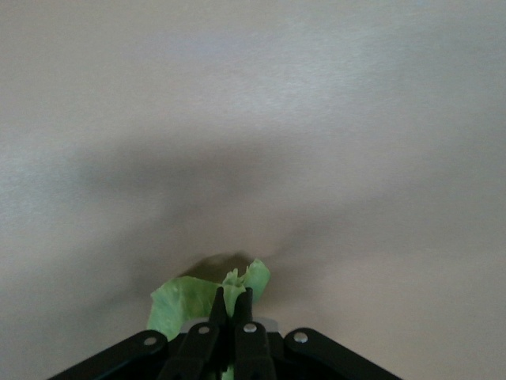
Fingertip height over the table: 24 mm
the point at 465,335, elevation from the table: 0 mm
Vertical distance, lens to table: 172 mm
